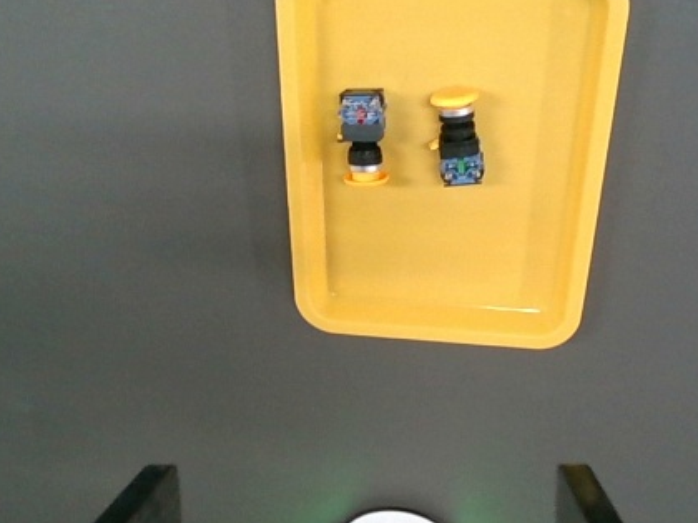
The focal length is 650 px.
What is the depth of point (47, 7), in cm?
54.6
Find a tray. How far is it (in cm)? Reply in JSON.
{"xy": [444, 43], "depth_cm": 51.9}
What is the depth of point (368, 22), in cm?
51.7
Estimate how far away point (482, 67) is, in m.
0.52
